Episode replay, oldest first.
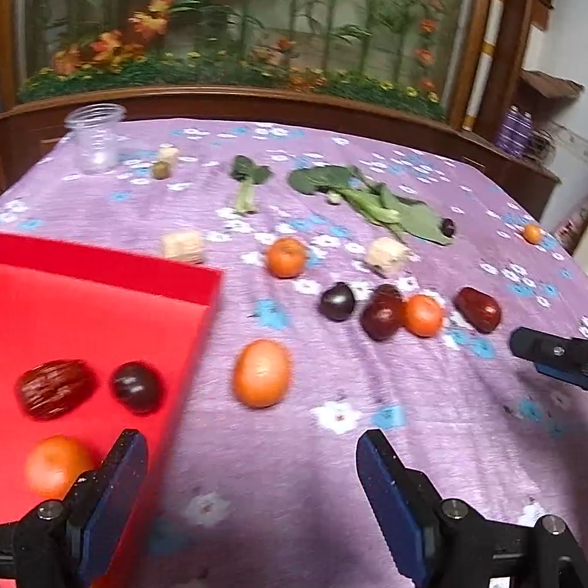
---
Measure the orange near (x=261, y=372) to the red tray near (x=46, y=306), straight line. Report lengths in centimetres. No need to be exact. Around 17 cm.
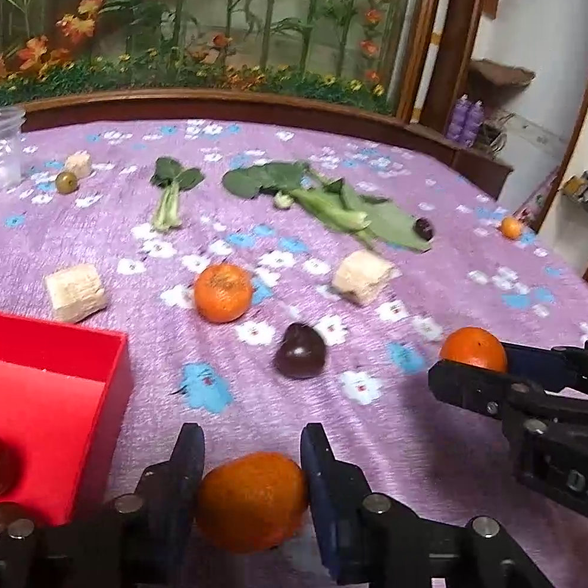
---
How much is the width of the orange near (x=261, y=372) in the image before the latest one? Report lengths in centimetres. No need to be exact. Around 3 cm.
